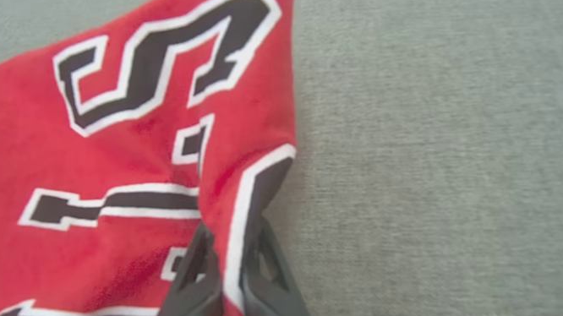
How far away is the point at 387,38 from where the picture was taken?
0.174m

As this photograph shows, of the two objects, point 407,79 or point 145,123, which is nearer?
point 145,123

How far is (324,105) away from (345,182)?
3.5cm

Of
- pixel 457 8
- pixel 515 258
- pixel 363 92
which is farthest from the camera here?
pixel 457 8

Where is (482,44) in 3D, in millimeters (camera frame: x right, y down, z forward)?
(74, -41, 165)

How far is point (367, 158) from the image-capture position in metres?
0.136

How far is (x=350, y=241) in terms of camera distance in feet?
0.387

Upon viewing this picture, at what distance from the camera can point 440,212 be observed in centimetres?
12.0

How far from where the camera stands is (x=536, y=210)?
117 mm

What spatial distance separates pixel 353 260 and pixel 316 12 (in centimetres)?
12.2

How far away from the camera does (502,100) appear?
14.5 cm

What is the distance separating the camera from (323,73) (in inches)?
6.49

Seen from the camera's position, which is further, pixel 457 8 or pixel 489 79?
pixel 457 8

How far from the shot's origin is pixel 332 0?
0.199 meters

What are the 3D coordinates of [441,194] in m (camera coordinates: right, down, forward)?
(0.047, 0.011, 0.124)

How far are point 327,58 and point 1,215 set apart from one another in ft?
0.422

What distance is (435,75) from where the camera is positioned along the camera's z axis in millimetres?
156

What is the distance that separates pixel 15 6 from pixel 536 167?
0.950 ft

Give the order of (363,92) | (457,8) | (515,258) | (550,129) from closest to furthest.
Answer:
1. (515,258)
2. (550,129)
3. (363,92)
4. (457,8)

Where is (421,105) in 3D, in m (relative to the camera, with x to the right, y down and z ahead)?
(0.047, -0.017, 0.148)

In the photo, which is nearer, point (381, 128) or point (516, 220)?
point (516, 220)

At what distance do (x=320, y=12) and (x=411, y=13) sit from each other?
3.8 centimetres

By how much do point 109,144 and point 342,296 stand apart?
0.265ft
